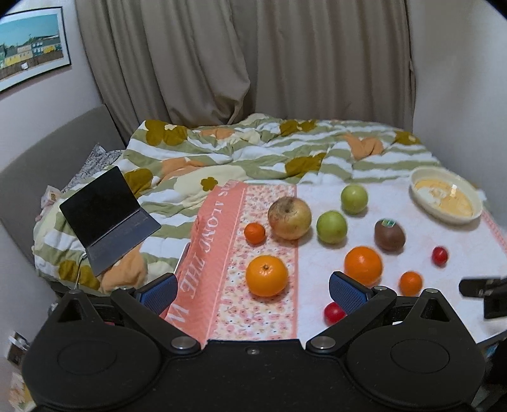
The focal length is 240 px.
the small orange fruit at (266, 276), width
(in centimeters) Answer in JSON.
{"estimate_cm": 5.7}
